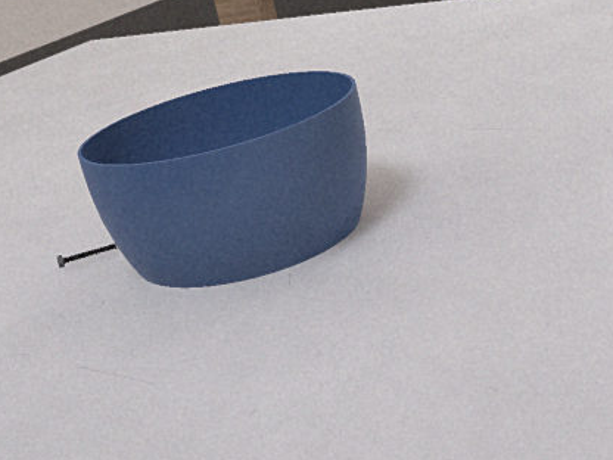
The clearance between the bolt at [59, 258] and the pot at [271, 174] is 0.013 m.
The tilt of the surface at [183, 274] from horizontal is 68 deg.
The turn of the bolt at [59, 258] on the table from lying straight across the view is 11 deg.
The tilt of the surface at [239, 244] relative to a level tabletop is 75 deg.
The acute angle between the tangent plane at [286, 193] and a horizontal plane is 82 deg.
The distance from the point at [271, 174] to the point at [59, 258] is 0.126 m.
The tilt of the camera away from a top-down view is 71 deg.
